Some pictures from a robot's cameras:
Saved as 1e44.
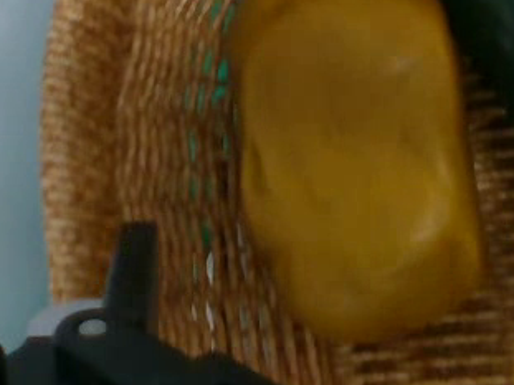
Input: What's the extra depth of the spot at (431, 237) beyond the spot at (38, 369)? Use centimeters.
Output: Around 7.1 cm, I think.
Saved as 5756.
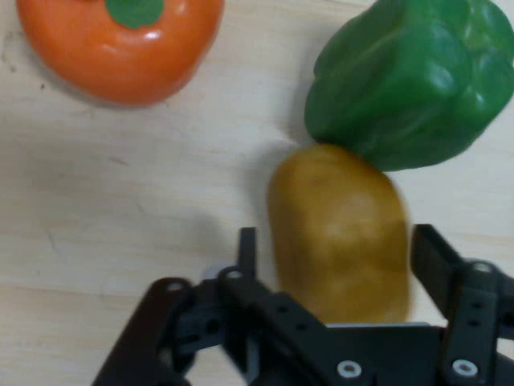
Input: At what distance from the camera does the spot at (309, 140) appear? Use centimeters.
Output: It's 25.3 cm away.
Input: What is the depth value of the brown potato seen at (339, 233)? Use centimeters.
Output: About 18.7 cm from the camera.
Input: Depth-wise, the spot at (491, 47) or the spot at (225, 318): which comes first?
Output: I'd say the spot at (225, 318).
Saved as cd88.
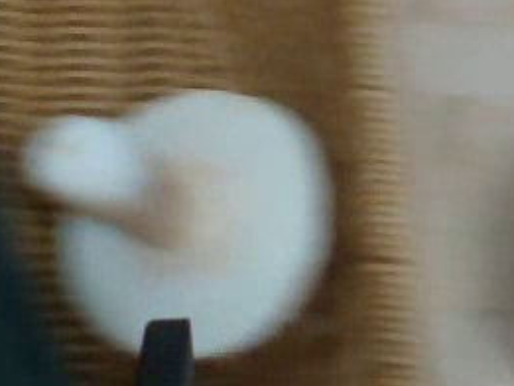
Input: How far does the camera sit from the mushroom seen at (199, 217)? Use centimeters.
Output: The depth is 31.2 cm.
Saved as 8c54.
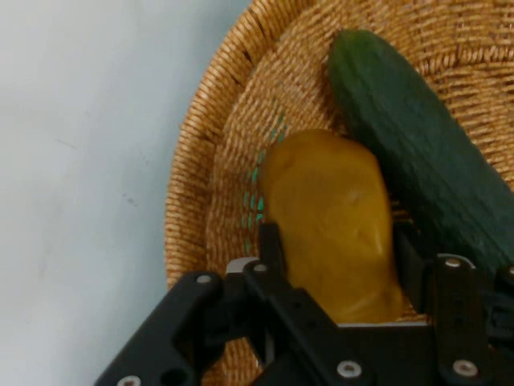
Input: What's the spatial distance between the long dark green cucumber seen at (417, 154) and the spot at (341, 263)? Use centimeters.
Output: Somewhere around 5.5 cm.
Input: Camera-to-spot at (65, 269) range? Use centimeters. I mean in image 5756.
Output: 22.8 cm or so.
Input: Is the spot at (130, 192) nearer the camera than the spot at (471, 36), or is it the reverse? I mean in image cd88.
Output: The spot at (130, 192) is closer to the camera.
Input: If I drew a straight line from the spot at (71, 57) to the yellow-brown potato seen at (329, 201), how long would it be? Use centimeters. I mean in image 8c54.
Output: It's about 21.8 cm.
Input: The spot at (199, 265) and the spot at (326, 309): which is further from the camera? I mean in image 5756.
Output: The farther one is the spot at (199, 265).
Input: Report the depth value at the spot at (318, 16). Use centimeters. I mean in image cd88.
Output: The camera is 33.0 cm from the spot at (318, 16).
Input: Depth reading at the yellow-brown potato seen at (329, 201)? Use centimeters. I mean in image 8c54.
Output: Maybe 18.5 cm.
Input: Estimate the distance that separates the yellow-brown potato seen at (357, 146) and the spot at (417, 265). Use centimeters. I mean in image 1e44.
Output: I'd say 2.7 cm.
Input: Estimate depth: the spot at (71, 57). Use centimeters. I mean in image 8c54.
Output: Depth: 31.7 cm.
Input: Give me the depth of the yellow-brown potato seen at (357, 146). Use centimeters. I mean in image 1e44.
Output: I'd estimate 21.1 cm.
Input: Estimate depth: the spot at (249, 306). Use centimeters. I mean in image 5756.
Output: It's about 12.2 cm away.
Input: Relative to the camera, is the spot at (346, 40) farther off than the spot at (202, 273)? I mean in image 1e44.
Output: Nope.
